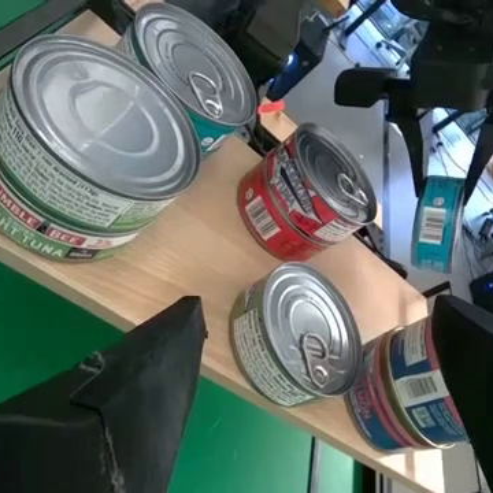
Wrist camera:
[request] In the wrist camera image, which vertical direction is the blue-labelled tin near (406, 390) from the red-labelled tin near (310, 193)? Select down or up.
1) up 2) down
[reply] 2)
[request] Which side is the blue-labelled tin near (406, 390) on compared to the red-labelled tin near (310, 193) in the image, right or left?
1) right 2) left
[reply] 1)
